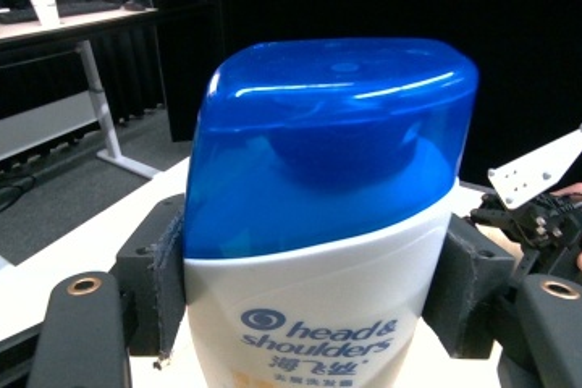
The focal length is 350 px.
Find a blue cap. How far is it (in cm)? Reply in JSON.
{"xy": [335, 115], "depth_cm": 5.5}
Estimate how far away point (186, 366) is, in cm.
30.0
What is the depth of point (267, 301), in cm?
7.0
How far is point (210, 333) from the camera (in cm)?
8.1
